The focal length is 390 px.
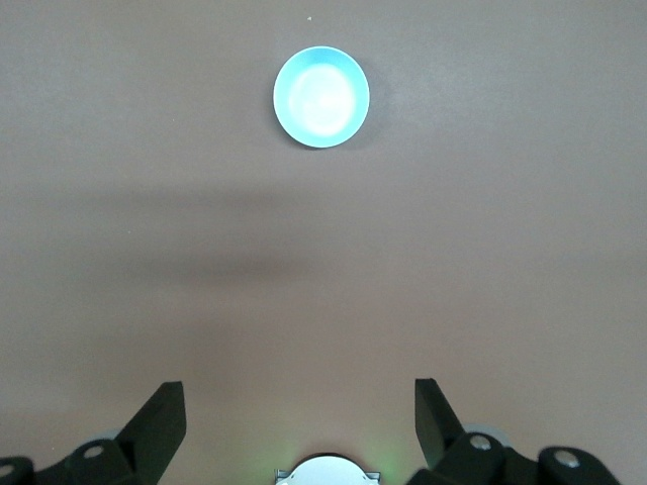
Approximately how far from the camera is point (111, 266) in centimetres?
59.1

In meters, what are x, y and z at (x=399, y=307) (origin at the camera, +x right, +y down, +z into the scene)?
(0.114, 0.098, 0.603)

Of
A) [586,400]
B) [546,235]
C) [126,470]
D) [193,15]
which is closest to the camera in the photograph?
[126,470]

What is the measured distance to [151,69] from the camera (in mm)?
517

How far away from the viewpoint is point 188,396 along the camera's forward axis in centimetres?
64.7

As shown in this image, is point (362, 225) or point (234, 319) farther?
point (234, 319)

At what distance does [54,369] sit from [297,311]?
417 mm

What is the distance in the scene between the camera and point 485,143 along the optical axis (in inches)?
21.19

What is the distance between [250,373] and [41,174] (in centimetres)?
42.8

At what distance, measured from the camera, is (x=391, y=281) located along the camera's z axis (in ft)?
1.94

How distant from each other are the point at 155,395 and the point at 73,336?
0.60 m

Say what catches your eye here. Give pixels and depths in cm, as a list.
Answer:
- blue bowl (321,99): 52.5 cm

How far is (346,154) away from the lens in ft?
1.79

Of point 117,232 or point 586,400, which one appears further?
point 586,400

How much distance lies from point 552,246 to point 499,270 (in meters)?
0.08

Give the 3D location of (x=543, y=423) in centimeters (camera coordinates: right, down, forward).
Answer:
(36.8, 30.5, 65.6)

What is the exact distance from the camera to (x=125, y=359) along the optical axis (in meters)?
0.63

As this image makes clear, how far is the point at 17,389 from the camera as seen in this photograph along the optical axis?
0.65 metres
